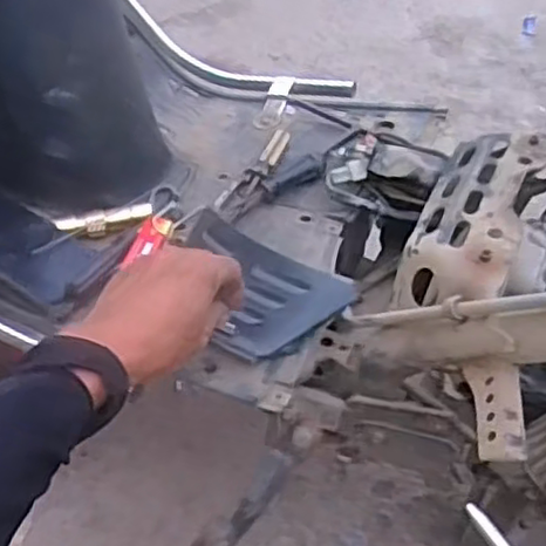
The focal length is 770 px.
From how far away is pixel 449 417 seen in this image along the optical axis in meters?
0.650

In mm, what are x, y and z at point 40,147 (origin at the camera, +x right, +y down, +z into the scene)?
(-227, -123, 749)

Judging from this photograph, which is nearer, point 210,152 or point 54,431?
point 54,431

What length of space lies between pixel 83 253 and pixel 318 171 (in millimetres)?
247

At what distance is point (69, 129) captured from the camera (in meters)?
0.747

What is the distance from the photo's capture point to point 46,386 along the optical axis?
0.428 meters

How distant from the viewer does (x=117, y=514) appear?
36.58 inches

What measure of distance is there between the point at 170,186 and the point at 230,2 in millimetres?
914

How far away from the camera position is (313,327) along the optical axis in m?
0.638

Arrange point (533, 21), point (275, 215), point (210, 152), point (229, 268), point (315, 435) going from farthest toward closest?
point (533, 21) > point (210, 152) > point (275, 215) > point (315, 435) > point (229, 268)

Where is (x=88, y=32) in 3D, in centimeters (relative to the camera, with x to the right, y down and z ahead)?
(-17.6, -23.0, 73.1)

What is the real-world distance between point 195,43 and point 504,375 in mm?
1158

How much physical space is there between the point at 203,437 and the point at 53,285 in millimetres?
358

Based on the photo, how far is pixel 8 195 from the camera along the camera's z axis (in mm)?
782

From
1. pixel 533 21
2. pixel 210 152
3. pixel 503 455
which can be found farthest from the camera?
pixel 533 21

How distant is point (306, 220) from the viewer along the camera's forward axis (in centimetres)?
76.1

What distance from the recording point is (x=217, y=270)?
54.7 centimetres

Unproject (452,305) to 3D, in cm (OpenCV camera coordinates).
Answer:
(12.7, 2.3, 54.8)

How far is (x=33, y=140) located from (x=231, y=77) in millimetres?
314

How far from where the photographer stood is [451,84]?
1377 mm

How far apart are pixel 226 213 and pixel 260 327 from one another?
171 millimetres

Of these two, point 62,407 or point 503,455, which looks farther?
point 503,455

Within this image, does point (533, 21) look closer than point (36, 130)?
No
